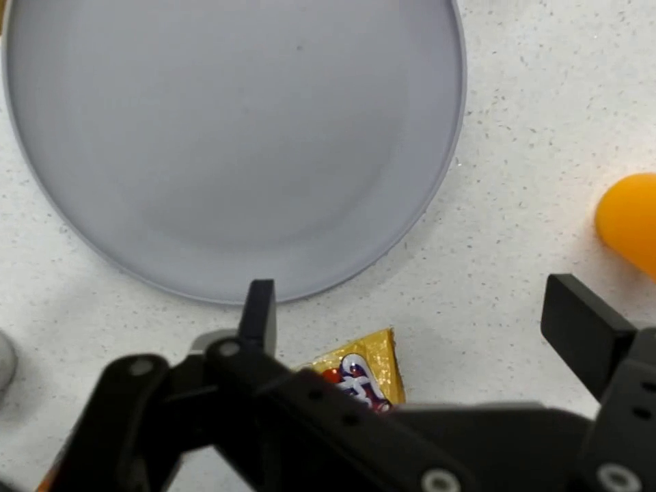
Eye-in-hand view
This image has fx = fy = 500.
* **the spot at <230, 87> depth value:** 29.9 cm
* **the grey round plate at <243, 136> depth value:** 30.9 cm
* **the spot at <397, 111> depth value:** 31.3 cm
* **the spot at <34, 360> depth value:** 34.7 cm
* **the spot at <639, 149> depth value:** 34.1 cm
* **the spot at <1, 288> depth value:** 32.8 cm
